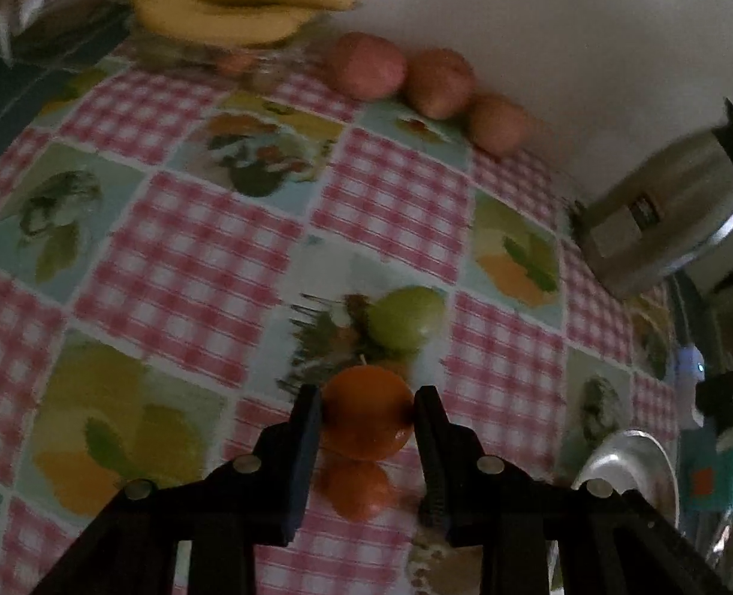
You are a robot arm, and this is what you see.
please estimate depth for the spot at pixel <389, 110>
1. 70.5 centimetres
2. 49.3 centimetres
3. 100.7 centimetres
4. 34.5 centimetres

4. 34.5 centimetres

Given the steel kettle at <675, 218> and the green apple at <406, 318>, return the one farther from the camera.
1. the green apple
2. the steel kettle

2. the steel kettle

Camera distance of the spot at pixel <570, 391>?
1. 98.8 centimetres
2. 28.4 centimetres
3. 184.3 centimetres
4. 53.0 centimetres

2. 28.4 centimetres

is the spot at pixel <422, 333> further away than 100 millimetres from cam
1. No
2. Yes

2. Yes

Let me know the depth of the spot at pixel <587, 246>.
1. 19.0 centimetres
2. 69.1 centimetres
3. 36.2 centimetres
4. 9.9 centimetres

3. 36.2 centimetres

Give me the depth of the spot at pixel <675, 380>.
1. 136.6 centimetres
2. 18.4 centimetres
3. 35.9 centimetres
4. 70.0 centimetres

3. 35.9 centimetres

